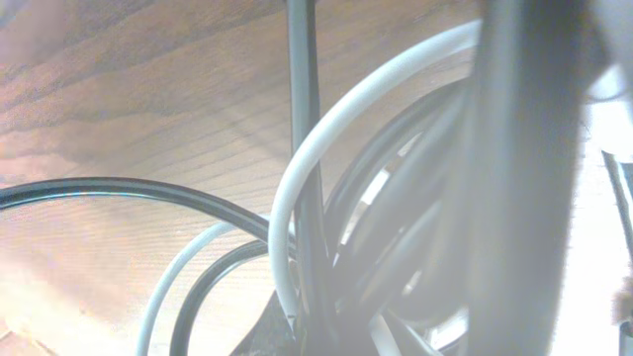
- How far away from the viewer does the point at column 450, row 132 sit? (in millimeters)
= 78
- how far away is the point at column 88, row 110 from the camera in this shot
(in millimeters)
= 141
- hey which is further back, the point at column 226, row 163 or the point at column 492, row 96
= point at column 226, row 163
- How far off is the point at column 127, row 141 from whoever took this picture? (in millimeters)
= 144
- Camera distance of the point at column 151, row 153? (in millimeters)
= 142
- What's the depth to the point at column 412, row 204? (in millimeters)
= 85
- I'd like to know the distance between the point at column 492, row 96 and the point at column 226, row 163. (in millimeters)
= 93
